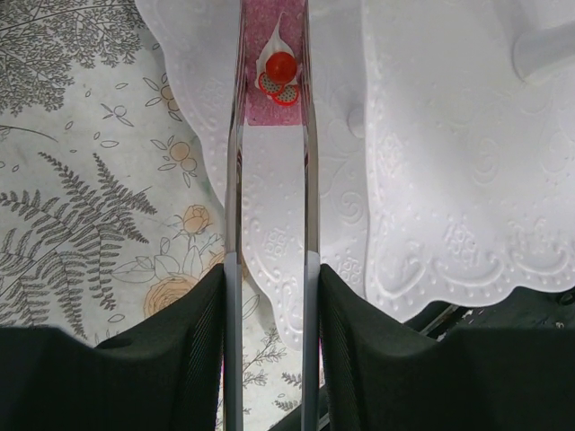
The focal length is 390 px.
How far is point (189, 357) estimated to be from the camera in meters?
0.075

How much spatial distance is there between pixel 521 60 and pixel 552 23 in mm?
25

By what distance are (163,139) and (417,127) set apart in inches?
6.29

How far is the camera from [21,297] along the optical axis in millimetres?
214

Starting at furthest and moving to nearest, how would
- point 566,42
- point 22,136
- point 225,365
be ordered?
point 22,136
point 566,42
point 225,365

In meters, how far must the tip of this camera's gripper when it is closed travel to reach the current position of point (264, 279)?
0.099

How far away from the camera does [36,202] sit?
216mm

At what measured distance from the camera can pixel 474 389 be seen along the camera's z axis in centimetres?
3.7

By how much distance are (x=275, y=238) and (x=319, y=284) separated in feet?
0.421

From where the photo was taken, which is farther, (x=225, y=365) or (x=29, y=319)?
(x=29, y=319)

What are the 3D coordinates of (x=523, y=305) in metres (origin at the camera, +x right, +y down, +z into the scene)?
(0.216, 0.083, 0.355)

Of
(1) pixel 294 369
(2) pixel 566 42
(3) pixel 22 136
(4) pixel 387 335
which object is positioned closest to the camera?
(4) pixel 387 335

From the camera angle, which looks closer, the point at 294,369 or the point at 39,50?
the point at 39,50

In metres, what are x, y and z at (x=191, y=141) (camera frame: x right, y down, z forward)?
(-0.061, -0.047, 0.246)

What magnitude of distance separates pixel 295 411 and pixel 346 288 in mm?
205

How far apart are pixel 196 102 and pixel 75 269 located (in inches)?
4.81

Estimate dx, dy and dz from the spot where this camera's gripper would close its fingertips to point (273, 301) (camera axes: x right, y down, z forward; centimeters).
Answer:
(-0.4, 3.5, 10.0)

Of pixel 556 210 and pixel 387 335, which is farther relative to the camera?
pixel 556 210

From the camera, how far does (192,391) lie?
78 millimetres

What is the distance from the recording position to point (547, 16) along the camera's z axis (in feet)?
0.536

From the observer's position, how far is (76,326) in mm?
225

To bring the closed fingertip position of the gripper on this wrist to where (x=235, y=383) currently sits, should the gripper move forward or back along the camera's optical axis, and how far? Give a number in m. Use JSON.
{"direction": "back", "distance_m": 0.026}

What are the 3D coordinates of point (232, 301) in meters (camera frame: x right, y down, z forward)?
(-0.018, 0.028, 0.127)

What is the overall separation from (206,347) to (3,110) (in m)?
0.201

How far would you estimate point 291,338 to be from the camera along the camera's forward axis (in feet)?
0.843

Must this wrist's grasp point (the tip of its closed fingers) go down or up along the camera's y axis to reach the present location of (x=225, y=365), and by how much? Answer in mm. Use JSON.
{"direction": "down", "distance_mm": 28}

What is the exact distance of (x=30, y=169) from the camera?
214mm
